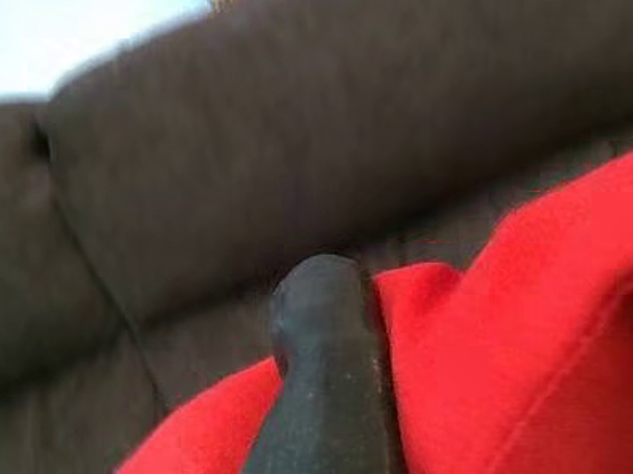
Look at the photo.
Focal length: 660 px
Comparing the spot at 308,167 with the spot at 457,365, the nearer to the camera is the spot at 457,365.
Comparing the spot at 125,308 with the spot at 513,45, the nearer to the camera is the spot at 513,45.
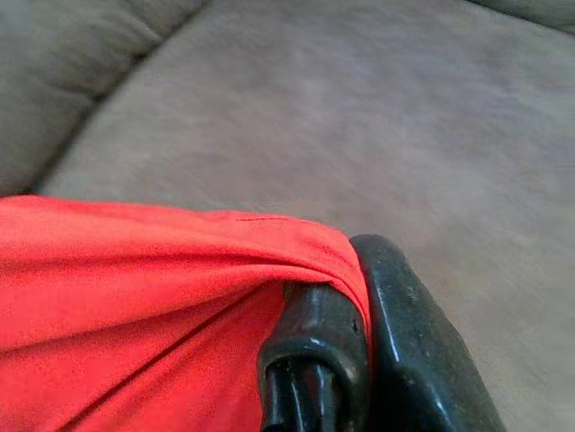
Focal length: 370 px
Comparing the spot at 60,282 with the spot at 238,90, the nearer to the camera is the spot at 60,282.
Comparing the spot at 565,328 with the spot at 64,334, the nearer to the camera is the spot at 64,334.
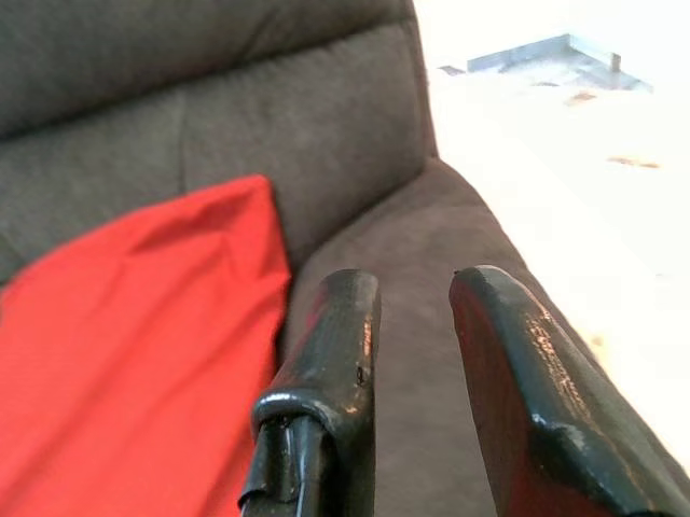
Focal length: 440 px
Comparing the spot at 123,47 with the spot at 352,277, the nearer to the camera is the spot at 352,277.
